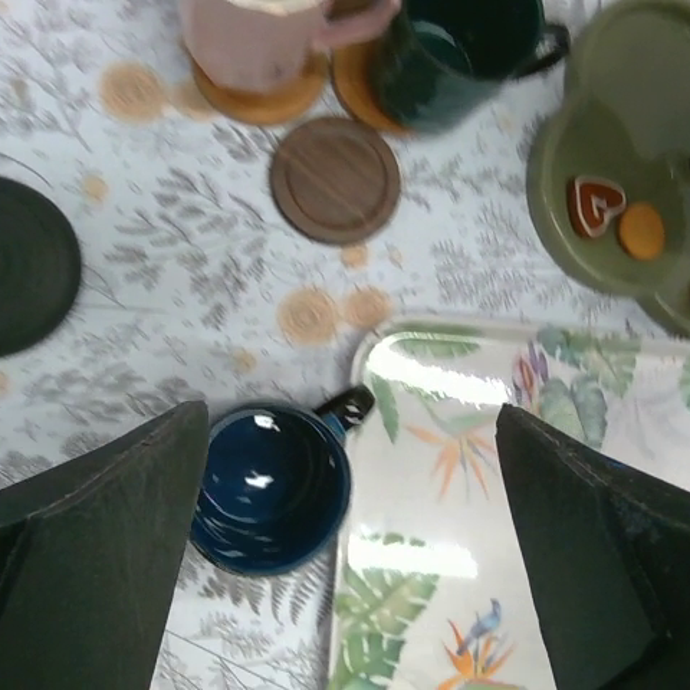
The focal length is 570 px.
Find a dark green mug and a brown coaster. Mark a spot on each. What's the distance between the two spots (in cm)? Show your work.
Dark green mug: at (450, 35), depth ≈ 39.2 cm
Brown coaster: at (335, 178), depth ≈ 38.2 cm
Offset in the image plane ≈ 13.2 cm
Depth offset = 39.2 - 38.2 = 1.0 cm
Total distance = √(offset in the image plane² + depth offset²) = √(13.2² + 1.0²) = 13.2 cm
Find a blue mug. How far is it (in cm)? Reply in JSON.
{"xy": [275, 489], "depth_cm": 31.6}
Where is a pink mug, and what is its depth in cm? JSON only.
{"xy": [252, 46], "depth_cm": 29.3}
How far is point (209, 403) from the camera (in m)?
0.361
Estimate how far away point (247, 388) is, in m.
0.367
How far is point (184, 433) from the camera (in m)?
0.134
